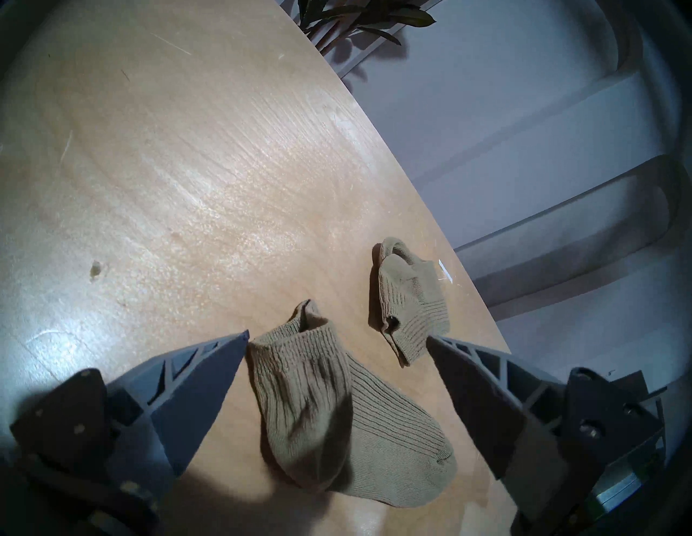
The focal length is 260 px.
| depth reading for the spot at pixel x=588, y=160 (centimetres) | 118.2 |
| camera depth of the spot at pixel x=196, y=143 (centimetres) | 14.0 |
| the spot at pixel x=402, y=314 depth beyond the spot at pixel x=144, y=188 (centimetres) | 9.6 |
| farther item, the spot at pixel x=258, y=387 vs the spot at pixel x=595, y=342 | spot at pixel x=595, y=342 |
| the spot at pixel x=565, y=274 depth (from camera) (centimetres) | 181.4 |
